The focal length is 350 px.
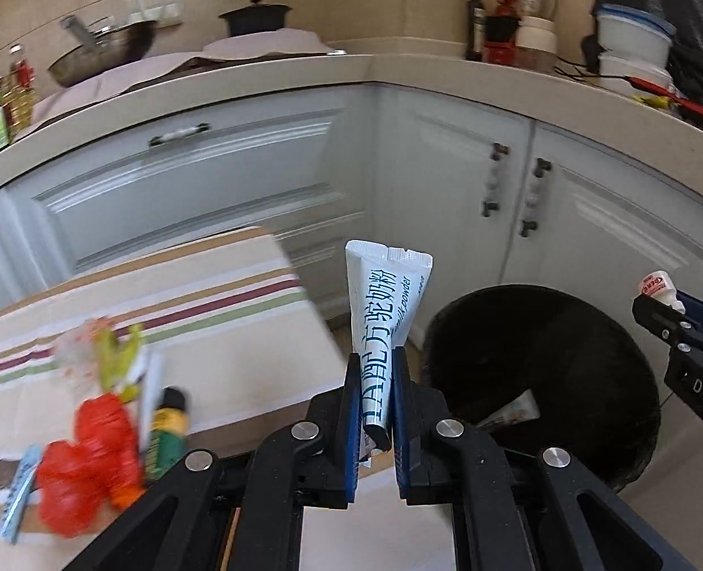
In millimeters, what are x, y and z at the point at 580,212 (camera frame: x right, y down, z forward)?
(294, -93, 366)

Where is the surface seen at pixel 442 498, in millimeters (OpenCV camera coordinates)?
(20, 50, 67)

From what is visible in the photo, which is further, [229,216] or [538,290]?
[229,216]

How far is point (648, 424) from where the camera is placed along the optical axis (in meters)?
0.231

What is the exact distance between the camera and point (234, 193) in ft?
2.165

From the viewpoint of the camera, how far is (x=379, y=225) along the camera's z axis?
0.862 m

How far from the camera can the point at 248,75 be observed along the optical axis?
51.8 cm

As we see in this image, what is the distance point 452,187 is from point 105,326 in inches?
21.85

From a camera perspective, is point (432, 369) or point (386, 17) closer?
point (432, 369)

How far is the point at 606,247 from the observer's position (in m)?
0.345

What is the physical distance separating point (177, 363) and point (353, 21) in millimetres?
1031

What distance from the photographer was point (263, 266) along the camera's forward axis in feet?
1.070

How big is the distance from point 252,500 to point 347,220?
0.803m

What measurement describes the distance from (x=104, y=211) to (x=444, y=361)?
0.649 meters

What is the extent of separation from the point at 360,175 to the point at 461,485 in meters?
0.775

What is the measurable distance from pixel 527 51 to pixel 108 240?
3.441 feet

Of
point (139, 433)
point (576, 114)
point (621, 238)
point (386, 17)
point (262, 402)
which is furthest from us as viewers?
point (386, 17)

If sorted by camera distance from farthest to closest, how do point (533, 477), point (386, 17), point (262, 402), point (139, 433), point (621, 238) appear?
point (386, 17) → point (621, 238) → point (262, 402) → point (139, 433) → point (533, 477)

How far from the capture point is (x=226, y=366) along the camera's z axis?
230 millimetres

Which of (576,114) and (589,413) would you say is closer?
(576,114)

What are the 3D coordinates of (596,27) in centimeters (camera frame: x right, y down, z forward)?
(62.1, -67.3, 52.7)

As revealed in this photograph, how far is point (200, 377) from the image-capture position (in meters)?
0.222

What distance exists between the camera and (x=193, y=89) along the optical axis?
19.15 inches
